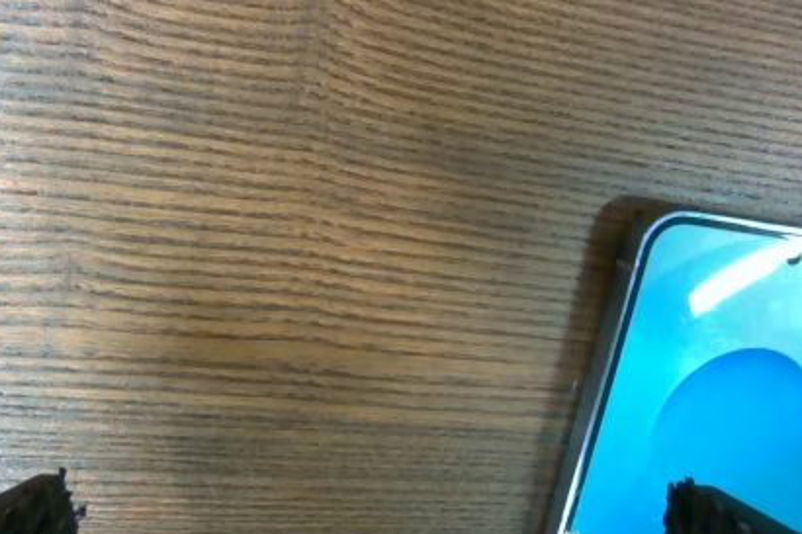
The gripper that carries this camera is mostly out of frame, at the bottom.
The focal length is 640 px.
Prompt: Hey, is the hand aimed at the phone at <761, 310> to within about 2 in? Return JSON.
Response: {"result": false}

